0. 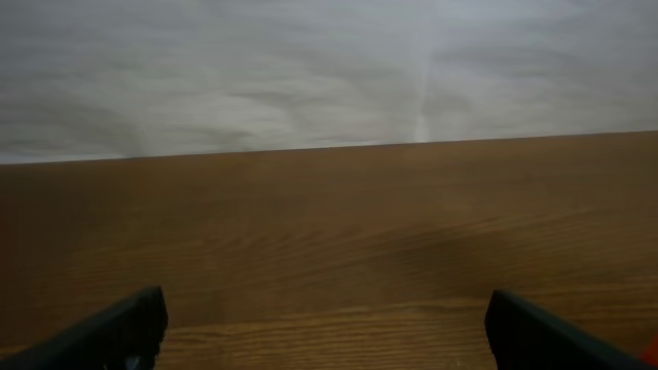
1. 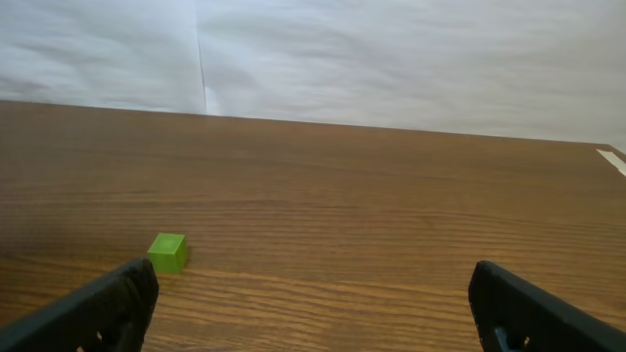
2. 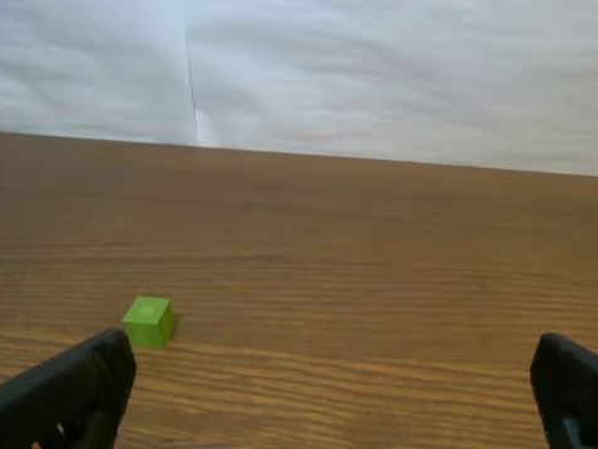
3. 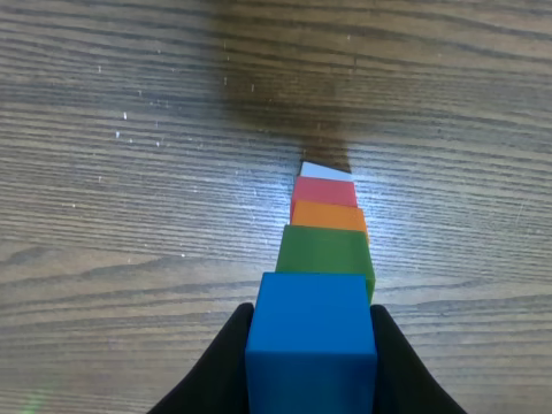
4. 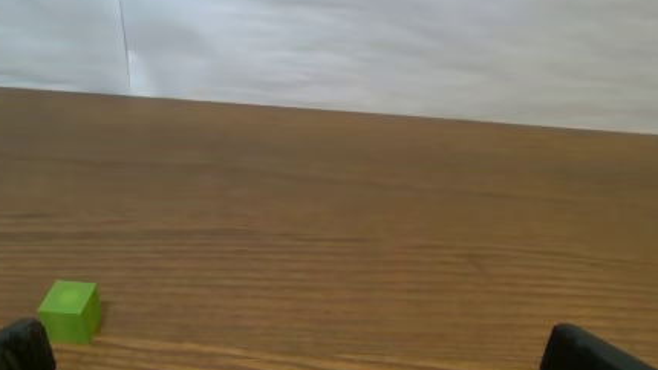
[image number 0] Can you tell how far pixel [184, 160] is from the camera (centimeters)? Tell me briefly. The distance from the camera to pixel [184, 160] is 61.3 cm.
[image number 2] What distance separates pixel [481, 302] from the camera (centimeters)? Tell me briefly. The camera's distance to pixel [481, 302] comes out to 36.1 cm.
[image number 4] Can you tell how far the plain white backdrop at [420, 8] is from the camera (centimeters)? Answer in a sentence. The depth of the plain white backdrop at [420, 8] is 57.9 cm.
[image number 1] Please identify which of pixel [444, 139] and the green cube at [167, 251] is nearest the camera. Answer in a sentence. When pixel [444, 139] and the green cube at [167, 251] are compared by distance to the camera, the closer is the green cube at [167, 251].
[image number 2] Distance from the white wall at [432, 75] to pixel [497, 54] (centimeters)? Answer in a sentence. Measured point to point, pixel [497, 54] and the white wall at [432, 75] are 8.7 cm apart.
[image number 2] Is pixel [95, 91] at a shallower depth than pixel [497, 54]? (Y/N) N
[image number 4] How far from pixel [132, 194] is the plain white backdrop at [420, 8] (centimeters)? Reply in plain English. Straight-line distance, the plain white backdrop at [420, 8] to pixel [132, 194]: 37.5 cm.
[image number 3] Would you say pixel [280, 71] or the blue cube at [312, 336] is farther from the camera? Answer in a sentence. For pixel [280, 71] versus the blue cube at [312, 336], the deeper object is pixel [280, 71].
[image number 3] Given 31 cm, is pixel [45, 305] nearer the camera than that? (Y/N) Y
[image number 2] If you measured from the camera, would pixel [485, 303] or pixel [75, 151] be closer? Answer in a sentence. Of pixel [485, 303] and pixel [75, 151], the camera is closer to pixel [485, 303].
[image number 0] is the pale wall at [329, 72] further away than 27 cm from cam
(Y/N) Y
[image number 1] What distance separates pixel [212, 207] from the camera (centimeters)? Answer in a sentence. From where the picture was taken, pixel [212, 207] is about 39.9 cm away.
